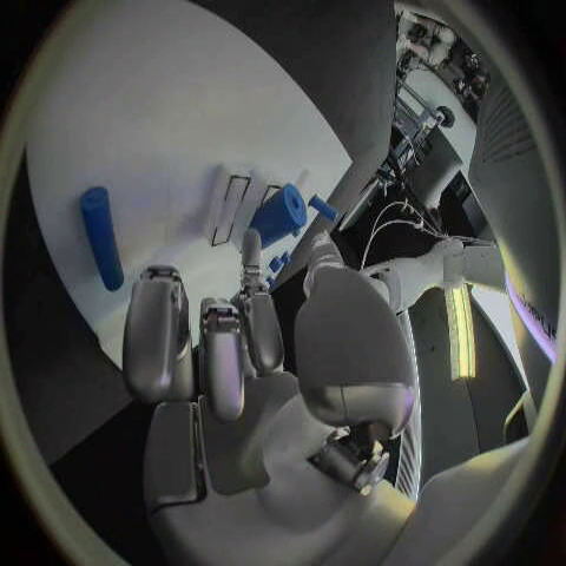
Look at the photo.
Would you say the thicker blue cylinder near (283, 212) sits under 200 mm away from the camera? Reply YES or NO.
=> YES.
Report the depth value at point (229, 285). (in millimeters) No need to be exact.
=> 248 mm or so.
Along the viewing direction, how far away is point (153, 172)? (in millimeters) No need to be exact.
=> That's 62 mm.
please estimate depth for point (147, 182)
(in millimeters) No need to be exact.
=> About 63 mm.
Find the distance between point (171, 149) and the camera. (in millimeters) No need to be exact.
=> It's about 62 mm away.
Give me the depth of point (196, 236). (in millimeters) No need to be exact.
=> It's 123 mm away.
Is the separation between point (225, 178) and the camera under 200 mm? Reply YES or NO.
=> YES.
